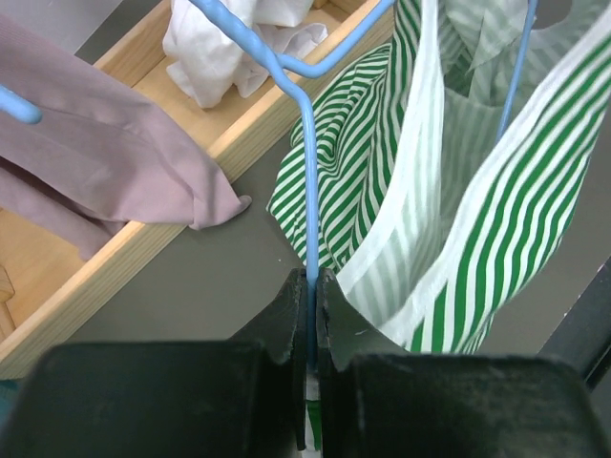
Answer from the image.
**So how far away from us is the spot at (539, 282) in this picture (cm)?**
approx. 30.9cm

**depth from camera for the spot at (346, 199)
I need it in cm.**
approx. 32.4cm

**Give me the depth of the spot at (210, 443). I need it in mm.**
approx. 29mm

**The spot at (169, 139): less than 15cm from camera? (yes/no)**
no

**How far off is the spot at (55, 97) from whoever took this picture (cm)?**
approx. 26.3cm

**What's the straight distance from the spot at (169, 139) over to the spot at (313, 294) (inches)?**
approx. 9.9in

